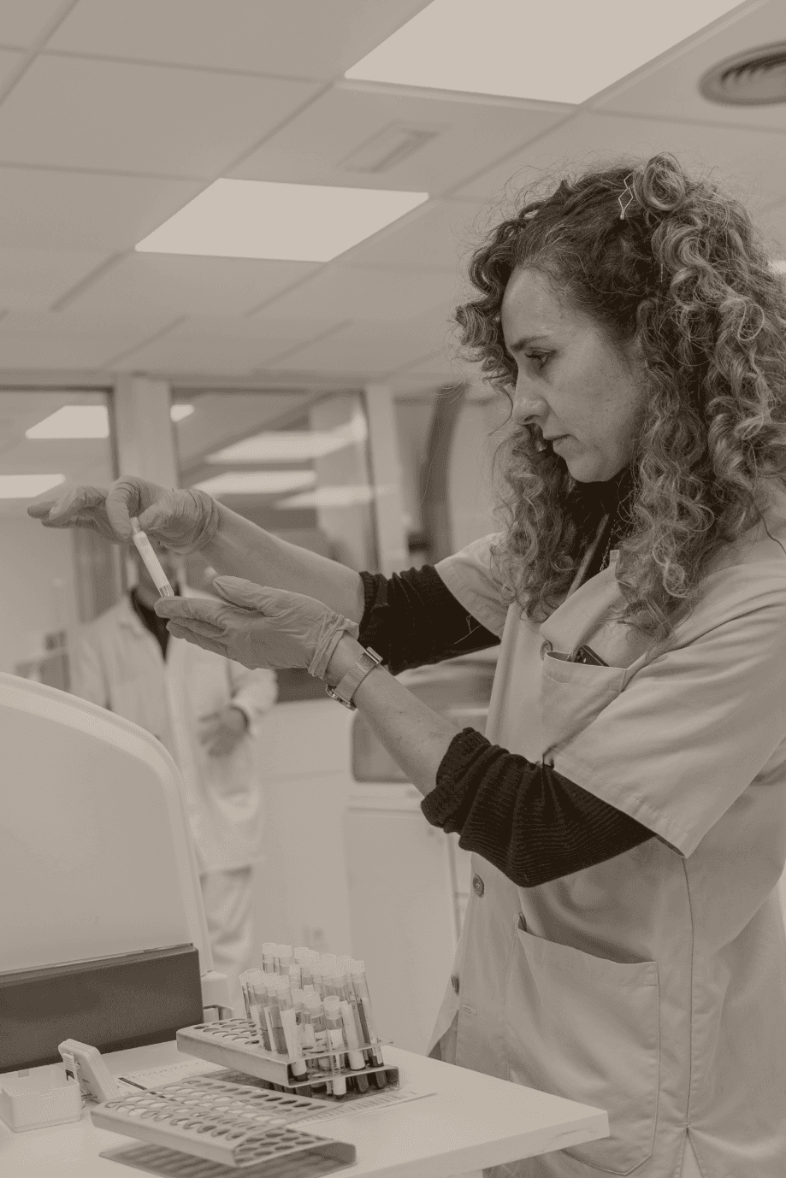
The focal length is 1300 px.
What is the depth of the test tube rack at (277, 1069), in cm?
107.4
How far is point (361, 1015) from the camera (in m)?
1.102
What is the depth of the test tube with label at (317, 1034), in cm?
106.8
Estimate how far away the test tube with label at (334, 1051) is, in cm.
107.0
